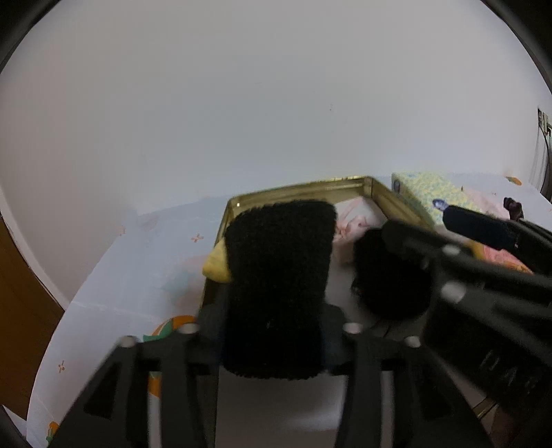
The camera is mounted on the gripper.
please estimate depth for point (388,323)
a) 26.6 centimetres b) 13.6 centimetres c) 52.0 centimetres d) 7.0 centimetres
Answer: b) 13.6 centimetres
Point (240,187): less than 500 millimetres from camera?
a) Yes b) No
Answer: a) Yes
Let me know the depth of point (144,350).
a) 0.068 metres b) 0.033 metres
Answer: a) 0.068 metres
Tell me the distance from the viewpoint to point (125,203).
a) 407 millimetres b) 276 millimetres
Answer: a) 407 millimetres
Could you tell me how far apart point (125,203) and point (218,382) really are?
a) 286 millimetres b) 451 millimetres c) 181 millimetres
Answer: b) 451 millimetres
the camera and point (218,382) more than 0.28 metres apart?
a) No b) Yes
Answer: a) No
